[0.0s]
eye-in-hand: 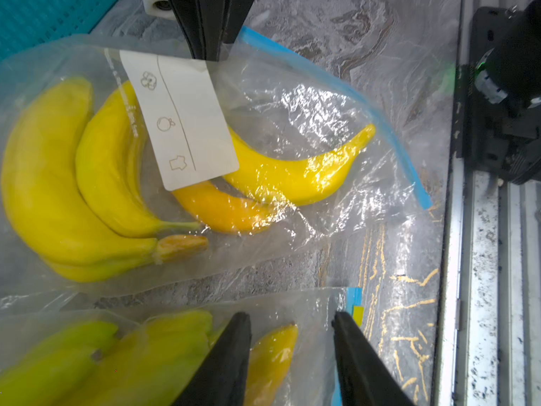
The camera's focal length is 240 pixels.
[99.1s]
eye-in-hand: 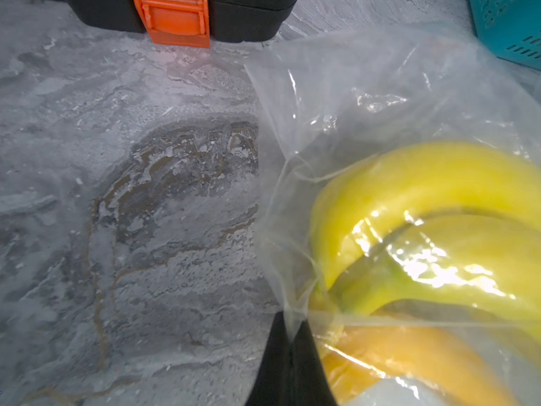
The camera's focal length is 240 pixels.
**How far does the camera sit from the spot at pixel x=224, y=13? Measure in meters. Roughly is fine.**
Approx. 0.14 m

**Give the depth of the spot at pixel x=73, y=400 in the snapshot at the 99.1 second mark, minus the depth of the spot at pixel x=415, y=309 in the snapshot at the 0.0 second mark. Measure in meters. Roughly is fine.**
-0.06 m

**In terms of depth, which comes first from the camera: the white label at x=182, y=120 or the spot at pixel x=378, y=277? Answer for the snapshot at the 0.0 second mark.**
The white label at x=182, y=120

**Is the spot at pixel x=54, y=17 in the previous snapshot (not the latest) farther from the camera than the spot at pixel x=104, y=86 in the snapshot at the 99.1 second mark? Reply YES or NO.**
YES

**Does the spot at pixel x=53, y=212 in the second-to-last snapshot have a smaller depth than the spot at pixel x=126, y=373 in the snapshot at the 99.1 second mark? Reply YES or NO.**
NO

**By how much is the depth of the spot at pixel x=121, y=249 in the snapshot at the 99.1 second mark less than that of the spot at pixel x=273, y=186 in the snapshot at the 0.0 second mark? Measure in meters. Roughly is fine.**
0.03 m

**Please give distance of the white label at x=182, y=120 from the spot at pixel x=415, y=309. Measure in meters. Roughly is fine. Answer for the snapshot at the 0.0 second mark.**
Approx. 0.21 m

